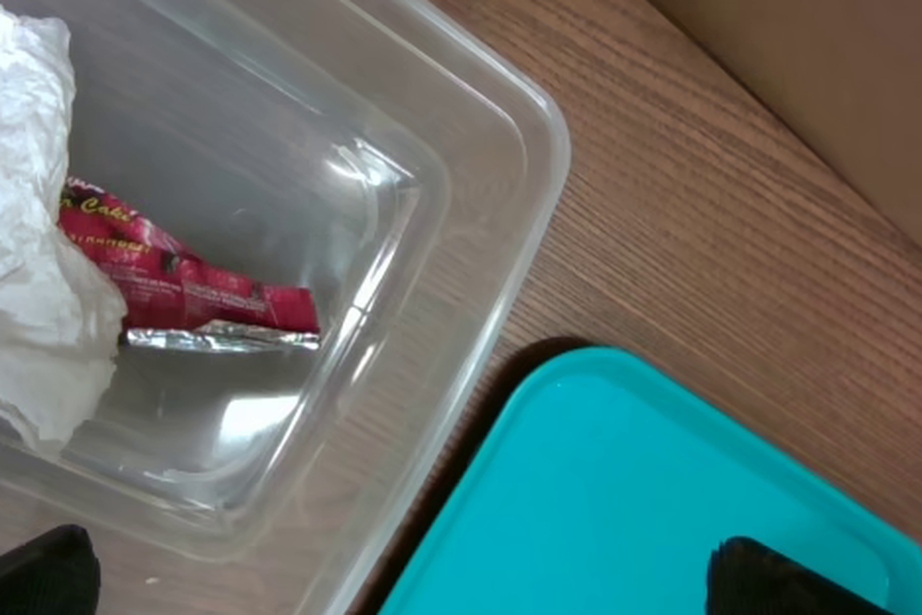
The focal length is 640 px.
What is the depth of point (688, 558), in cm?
33.1
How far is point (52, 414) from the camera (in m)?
0.215
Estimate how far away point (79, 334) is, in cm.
20.4
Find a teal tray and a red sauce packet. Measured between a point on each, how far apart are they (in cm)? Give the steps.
Teal tray: at (550, 590), depth ≈ 31.0 cm
Red sauce packet: at (199, 306), depth ≈ 21.7 cm
Offset in the image plane ≈ 19.4 cm
Depth offset = 31.0 − 21.7 = 9.3 cm
Distance = √(offset in the image plane² + depth offset²) = √(19.4² + 9.3²) = 21.5 cm
